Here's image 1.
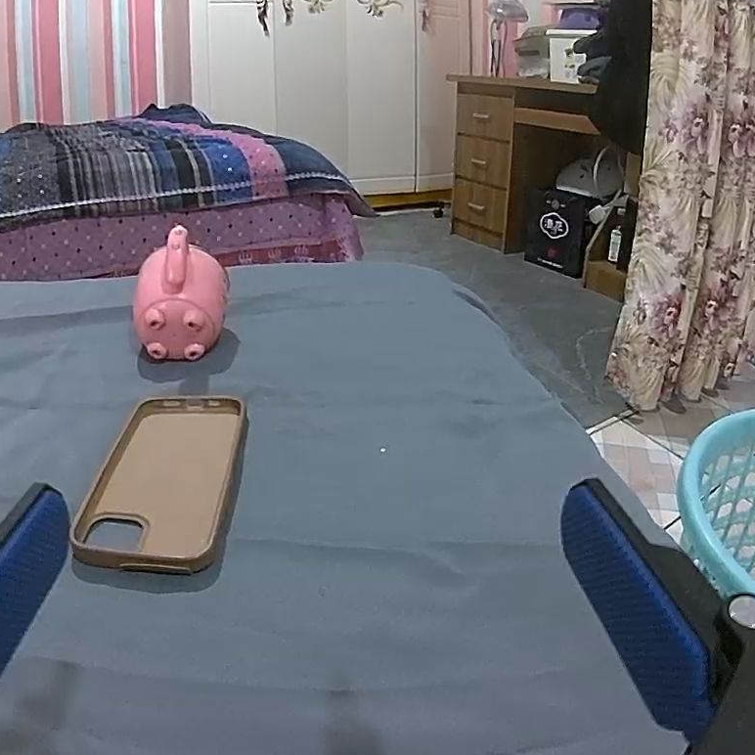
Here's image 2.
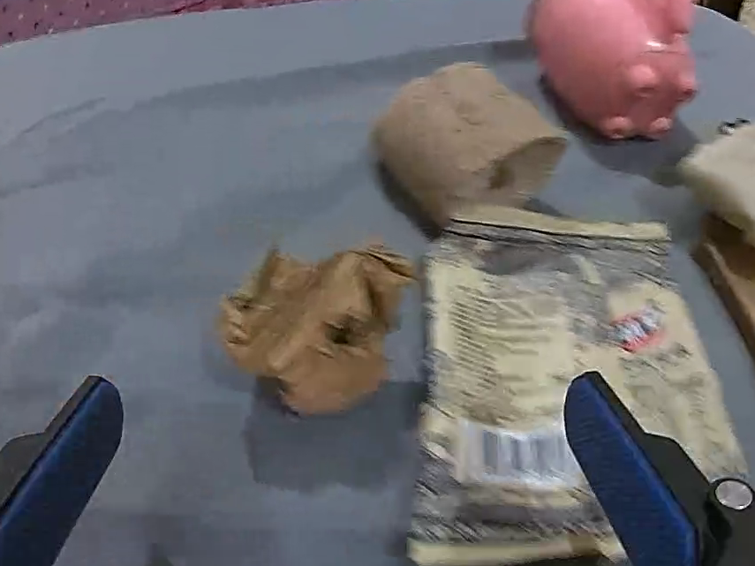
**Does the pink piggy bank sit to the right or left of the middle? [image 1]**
left

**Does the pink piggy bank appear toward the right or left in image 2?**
right

